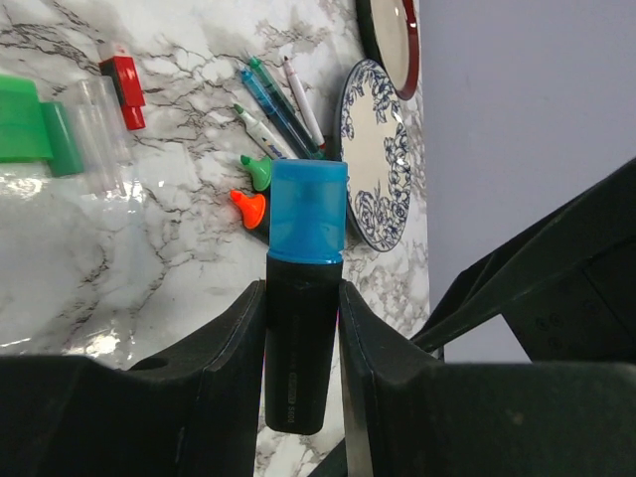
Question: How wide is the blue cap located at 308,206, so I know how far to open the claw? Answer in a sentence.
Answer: The width across the blue cap located at 308,206 works out to 1.0 in.

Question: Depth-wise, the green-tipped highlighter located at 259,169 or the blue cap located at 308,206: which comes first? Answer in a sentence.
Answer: Of the blue cap located at 308,206 and the green-tipped highlighter located at 259,169, the one nearer the lens is the blue cap.

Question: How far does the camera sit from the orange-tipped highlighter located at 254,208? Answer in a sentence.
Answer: The image puts the orange-tipped highlighter located at 254,208 at a depth of 10.5 in.

